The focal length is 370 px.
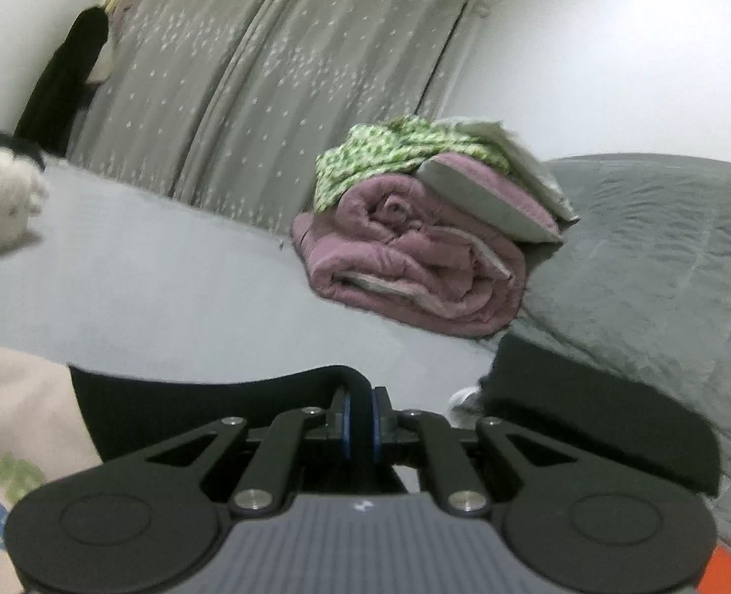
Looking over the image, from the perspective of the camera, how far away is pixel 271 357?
15.15 inches

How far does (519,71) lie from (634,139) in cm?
99.5

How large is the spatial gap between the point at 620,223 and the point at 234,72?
2.158 metres

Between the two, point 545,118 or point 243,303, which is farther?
point 545,118

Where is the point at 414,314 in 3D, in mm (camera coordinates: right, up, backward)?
(107, -38, -790)

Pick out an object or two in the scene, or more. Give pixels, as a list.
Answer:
- cream garment (10,422)

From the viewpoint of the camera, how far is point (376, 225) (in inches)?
30.36

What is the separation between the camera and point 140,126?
1785 mm

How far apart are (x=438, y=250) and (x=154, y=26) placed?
2.403m

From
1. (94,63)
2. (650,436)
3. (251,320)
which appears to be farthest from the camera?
(94,63)

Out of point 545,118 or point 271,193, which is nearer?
point 545,118

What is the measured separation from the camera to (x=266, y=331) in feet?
1.465

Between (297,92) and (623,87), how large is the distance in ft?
5.987

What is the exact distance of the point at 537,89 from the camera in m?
1.321

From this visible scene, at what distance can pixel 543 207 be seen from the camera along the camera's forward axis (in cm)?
85.6

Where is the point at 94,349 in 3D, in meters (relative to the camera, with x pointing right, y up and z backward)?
(-0.226, -0.042, -0.239)

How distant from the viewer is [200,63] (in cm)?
176.2

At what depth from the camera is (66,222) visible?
0.472 m
